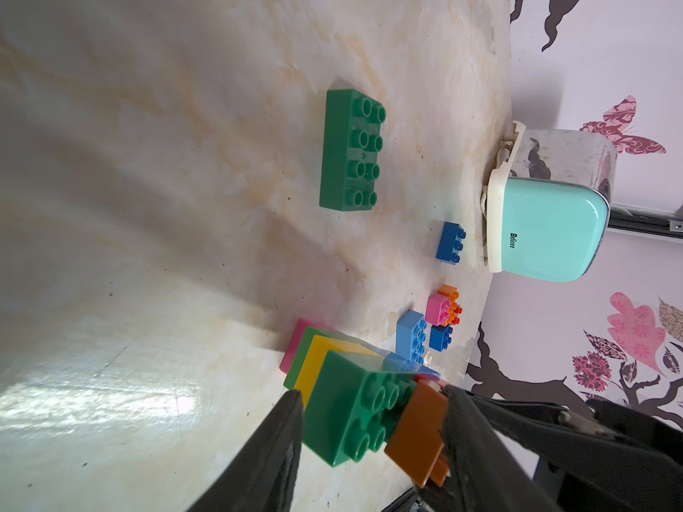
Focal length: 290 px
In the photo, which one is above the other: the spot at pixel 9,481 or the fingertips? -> The fingertips.
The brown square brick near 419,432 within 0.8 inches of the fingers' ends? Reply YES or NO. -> NO.
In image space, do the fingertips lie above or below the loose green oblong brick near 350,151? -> Below.
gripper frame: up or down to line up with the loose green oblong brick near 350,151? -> Up.
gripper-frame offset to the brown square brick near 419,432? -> 0.8 inches to the right, 1.1 inches down and 0.4 inches forward.
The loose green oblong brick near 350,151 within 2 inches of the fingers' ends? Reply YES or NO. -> NO.
